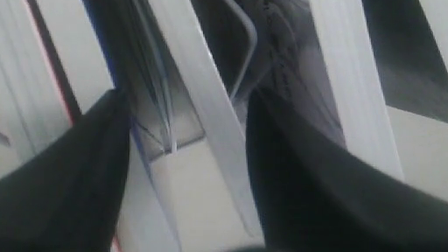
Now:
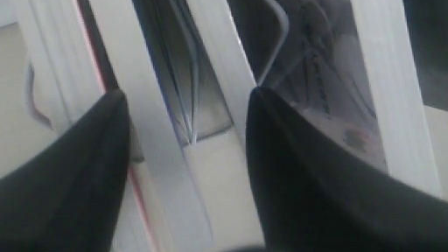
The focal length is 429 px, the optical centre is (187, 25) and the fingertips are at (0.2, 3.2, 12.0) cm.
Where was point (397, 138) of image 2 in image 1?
[363, 148]
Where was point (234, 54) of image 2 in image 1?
[203, 64]
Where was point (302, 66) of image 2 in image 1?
[271, 76]
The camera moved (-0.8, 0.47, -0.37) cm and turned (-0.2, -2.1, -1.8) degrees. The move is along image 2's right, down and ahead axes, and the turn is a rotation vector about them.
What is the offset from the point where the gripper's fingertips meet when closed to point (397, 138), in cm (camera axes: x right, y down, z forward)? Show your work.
Same point in image 1: (363, 148)
Lens distortion: small
With the camera's turn undone = (363, 148) rotated by (0.2, 2.1, 1.8) degrees = (377, 154)
Parallax in x = 377 - 397 = -20 px
Pixels from centre = 377 - 187 = 190 px
Depth = (focal length · move right - pixels from centre · move ahead) / parallax = (429 · (-0.8) - 190 · (-0.37)) / (-20) = (-343.2 - (-70.3)) / (-20) = -272.9 / (-20) = 13.6 cm
Right of the camera = (x - centre x) · depth / focal length = (397 - 187) · 13.6 / 429 = 6.7 cm
Down from the camera = (y - centre y) · depth / focal length = (138 - 25) · 13.6 / 429 = 3.6 cm
Offset = (right, down, depth) - fingertips = (6.7, 3.6, 13.6) - (0.2, 3.2, 12.0) = (6.5, 0.4, 1.6) cm
Would the fingertips close on that exact spot? no
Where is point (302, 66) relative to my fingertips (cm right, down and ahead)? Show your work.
Same point in image 1: (271, 76)
Lens distortion: small
With the camera's turn undone = (271, 76) rotated by (0.2, 2.1, 1.8) degrees = (286, 78)
Parallax in x = 286 - 302 = -16 px
Pixels from centre = 286 - 187 = 99 px
Depth = (focal length · move right - pixels from centre · move ahead) / parallax = (429 · (-0.8) - 99 · (-0.37)) / (-16) = (-343.2 - (-36.63)) / (-16) = -306.57 / (-16) = 19.2 cm
Right of the camera = (x - centre x) · depth / focal length = (302 - 187) · 19.2 / 429 = 5.1 cm
Down from the camera = (y - centre y) · depth / focal length = (66 - 25) · 19.2 / 429 = 1.8 cm
Offset = (right, down, depth) - fingertips = (5.1, 1.8, 19.2) - (0.2, 3.2, 12.0) = (4.9, -1.4, 7.2) cm
Would the fingertips close on that exact spot? no
